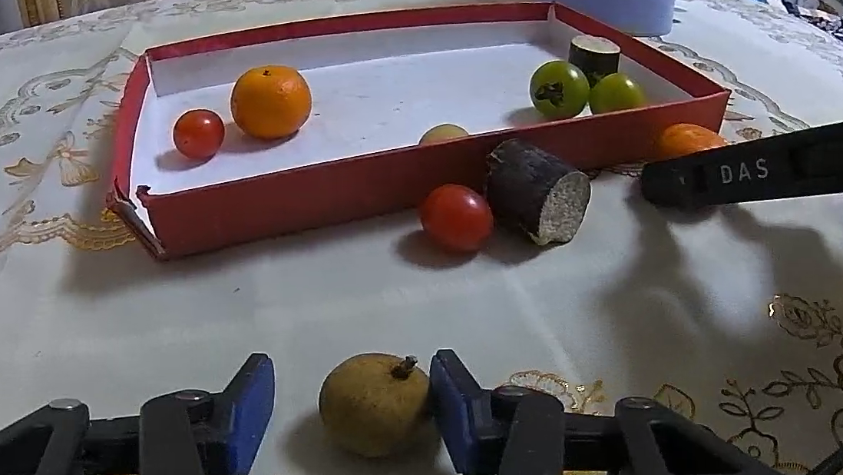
Q1. Suppose the orange at (269, 101) is centered in the frame; which way should the camera turn to center the red tomato at (457, 215) instead, left or right?
A1. right

Q2. Leaving out the nearer of the orange at (269, 101) and the yellowish fruit at (376, 399) to the camera, is the orange at (269, 101) the one left?
A2. yes

Q3. A robot ignoring depth compares the image sizes of the red tomato at (457, 215) and the yellowish fruit at (376, 399). Would it underestimate or overestimate the true size of the yellowish fruit at (376, 399) relative to the red tomato at (457, 215)?
A3. overestimate

